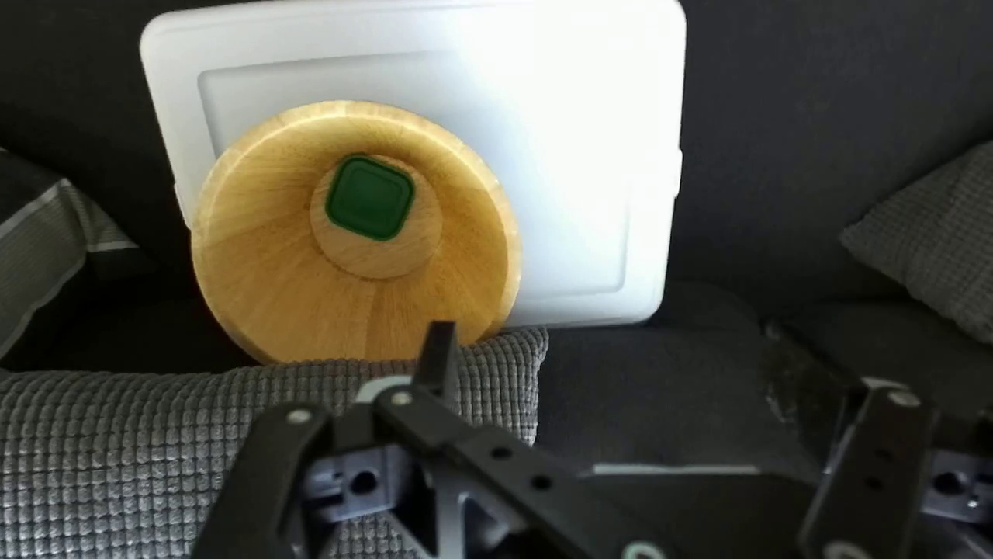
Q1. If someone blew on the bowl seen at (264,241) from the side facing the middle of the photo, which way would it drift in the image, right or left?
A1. Left.

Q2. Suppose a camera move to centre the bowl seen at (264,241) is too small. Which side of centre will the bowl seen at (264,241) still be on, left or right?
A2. Left.

